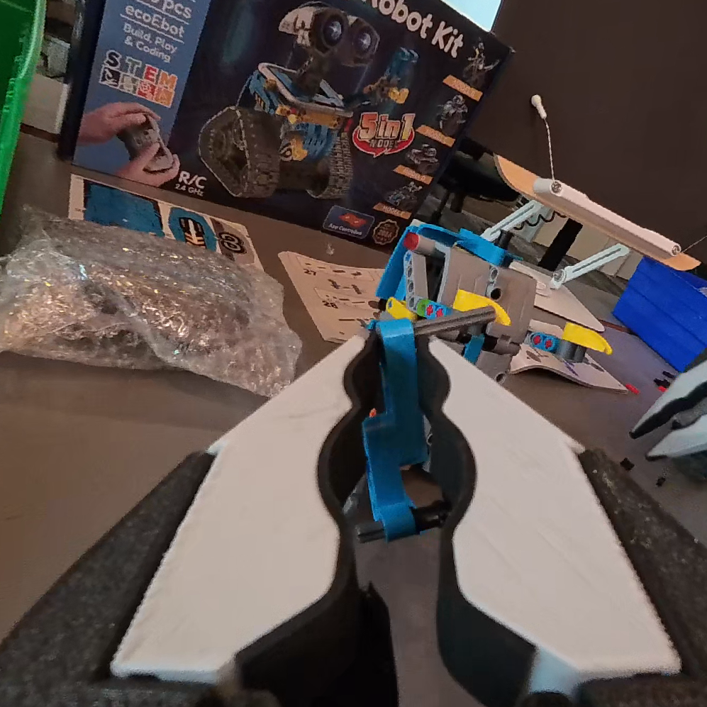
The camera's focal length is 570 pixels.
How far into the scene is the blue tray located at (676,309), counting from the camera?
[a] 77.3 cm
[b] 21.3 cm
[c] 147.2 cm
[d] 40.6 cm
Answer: a
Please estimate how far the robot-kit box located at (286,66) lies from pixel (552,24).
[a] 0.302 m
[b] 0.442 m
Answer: a
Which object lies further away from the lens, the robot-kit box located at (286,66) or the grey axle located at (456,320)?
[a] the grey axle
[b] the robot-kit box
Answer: b
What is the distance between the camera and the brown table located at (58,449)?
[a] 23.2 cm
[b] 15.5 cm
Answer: a
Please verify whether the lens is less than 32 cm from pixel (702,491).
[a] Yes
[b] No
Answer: b
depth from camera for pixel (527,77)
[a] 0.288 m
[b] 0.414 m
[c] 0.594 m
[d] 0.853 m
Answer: c
